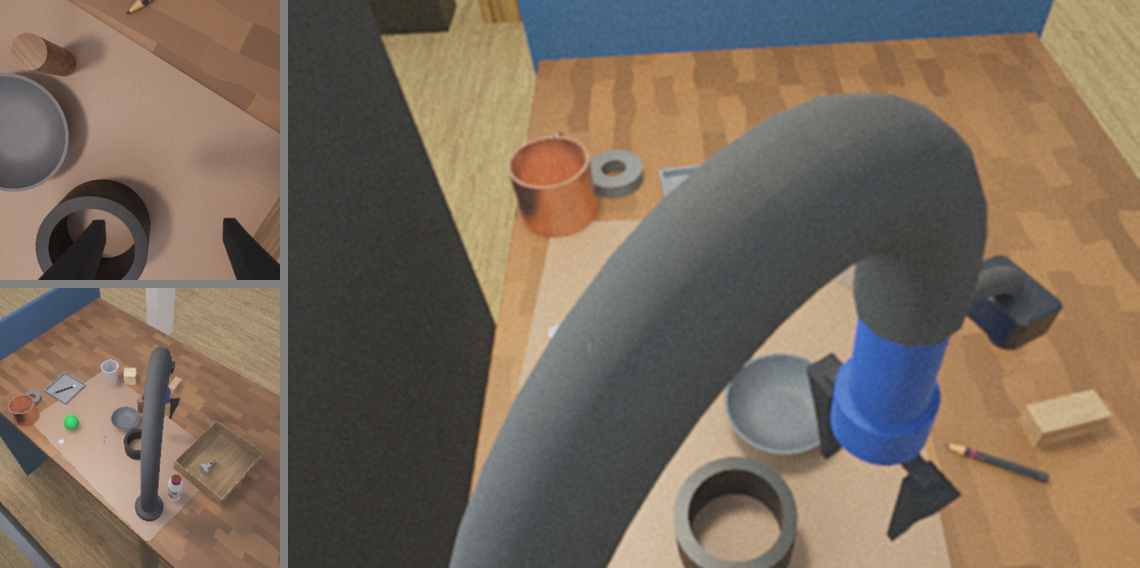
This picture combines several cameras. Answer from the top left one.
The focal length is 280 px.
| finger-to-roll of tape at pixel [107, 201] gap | 9.8 centimetres |
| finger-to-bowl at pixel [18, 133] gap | 19.4 centimetres |
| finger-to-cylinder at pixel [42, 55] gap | 14.7 centimetres |
